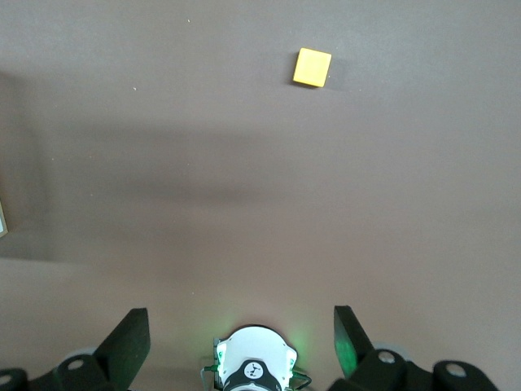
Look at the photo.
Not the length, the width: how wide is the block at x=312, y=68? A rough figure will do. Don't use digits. Five centimetres.
